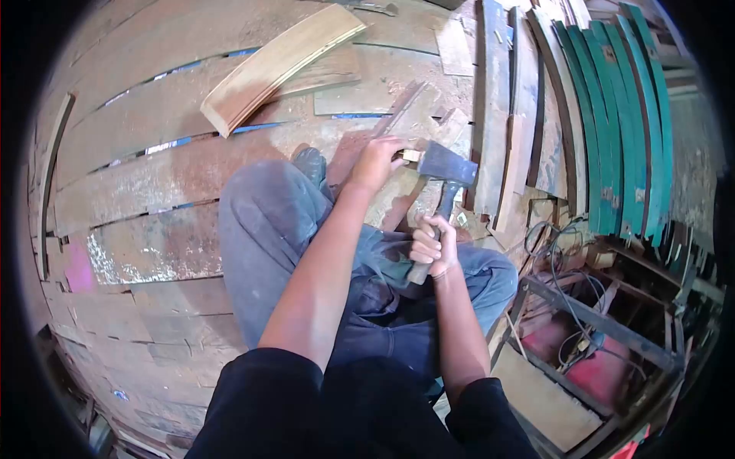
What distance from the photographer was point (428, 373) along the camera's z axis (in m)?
0.37

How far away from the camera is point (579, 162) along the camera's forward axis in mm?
543

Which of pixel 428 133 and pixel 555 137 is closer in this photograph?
pixel 428 133

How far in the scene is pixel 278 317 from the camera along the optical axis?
199 mm

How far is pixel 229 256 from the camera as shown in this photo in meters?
0.25

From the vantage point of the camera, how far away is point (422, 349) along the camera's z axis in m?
0.39

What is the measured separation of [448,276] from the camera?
395 mm

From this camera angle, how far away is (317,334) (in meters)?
0.21

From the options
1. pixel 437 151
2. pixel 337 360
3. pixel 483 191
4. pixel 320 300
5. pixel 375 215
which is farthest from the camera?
pixel 483 191

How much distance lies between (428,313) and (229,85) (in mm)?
631

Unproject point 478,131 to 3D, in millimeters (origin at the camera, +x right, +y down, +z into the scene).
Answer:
(275, -254, 553)

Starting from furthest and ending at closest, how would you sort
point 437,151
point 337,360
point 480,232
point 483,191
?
point 480,232 > point 483,191 > point 437,151 > point 337,360

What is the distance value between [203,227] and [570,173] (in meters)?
1.08

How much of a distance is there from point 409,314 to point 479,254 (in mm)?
206

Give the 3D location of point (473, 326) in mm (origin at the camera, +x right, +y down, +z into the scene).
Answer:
(161, 168, 338)

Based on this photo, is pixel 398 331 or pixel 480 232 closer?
pixel 398 331

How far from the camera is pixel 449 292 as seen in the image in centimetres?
38.2

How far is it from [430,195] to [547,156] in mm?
439

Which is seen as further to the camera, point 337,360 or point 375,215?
point 375,215

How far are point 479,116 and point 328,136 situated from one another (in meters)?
0.40

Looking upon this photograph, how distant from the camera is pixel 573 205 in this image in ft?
2.00

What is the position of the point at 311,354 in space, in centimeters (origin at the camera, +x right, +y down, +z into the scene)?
(-5.9, 11.9, 18.7)

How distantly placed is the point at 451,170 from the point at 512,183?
0.28 metres
